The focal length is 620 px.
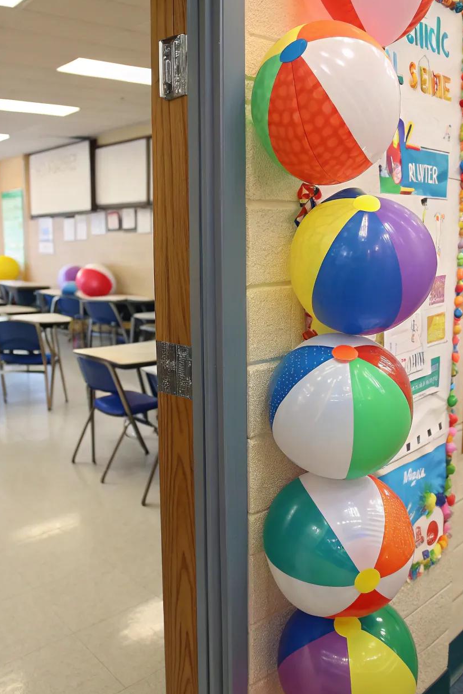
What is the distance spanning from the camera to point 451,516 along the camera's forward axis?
6.79ft

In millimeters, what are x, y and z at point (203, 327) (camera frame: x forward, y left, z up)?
(1308, 59, 41)

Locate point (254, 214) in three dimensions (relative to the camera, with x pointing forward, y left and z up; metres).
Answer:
(1.31, -0.05, 0.28)

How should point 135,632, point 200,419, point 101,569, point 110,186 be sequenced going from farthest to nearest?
point 110,186
point 101,569
point 135,632
point 200,419

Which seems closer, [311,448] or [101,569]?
[311,448]

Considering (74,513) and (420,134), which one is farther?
(74,513)

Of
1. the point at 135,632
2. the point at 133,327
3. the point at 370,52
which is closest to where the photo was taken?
the point at 370,52

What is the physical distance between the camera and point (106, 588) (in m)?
2.73

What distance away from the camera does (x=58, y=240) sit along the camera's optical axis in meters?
9.91

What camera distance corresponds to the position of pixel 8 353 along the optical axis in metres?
5.89

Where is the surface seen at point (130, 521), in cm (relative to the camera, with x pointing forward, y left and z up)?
(337, 55, -94)

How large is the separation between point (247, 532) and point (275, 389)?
0.35 metres

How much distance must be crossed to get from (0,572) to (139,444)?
178 centimetres

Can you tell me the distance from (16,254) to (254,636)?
1072 centimetres

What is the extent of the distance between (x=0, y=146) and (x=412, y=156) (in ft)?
29.9

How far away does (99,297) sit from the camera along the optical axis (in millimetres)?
8120

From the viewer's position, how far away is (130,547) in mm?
3089

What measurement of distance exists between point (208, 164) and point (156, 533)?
7.96ft

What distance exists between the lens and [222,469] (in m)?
1.33

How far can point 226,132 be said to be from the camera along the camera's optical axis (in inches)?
48.3

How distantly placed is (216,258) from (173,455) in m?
0.49

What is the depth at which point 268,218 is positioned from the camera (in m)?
1.35

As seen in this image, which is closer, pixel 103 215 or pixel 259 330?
pixel 259 330
